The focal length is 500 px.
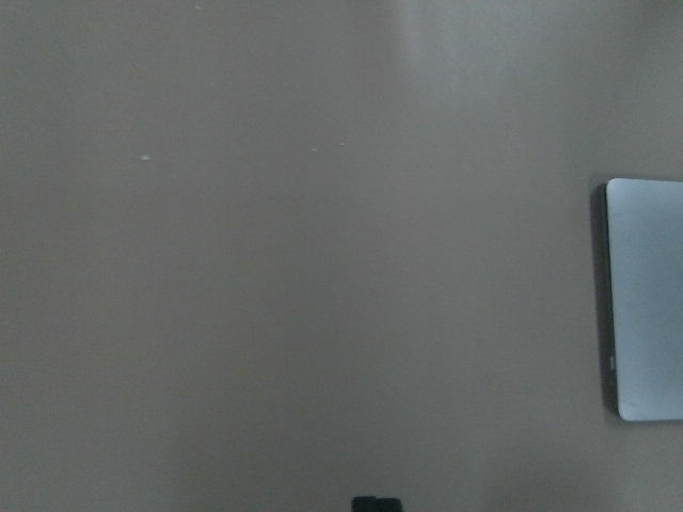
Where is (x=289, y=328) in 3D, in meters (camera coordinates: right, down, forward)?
(-0.042, 0.056, 0.400)

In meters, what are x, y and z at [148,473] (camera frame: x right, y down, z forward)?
(-0.146, 0.162, 0.374)

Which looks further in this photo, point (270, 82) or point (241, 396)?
point (270, 82)

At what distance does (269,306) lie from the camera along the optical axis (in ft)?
1.309

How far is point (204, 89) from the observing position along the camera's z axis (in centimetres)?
40.7

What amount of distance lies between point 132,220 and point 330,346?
0.185m

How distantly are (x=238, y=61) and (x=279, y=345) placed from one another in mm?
237

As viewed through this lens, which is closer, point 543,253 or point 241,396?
point 241,396

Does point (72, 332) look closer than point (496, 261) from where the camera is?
Yes

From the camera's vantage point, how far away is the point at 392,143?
42.7cm

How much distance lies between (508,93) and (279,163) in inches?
8.57

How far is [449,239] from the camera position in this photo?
42.7cm

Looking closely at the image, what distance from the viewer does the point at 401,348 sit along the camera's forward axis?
0.413 metres

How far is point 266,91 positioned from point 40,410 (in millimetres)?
303

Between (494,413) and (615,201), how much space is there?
21.9 centimetres

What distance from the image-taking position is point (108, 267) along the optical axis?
383 millimetres

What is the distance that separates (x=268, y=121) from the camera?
412 mm

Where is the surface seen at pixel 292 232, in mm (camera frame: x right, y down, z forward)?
(-40, -22, 407)

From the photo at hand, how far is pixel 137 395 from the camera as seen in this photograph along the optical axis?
0.378 m

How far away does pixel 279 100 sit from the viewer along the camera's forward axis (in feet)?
1.363

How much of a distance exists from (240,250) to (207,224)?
33 millimetres
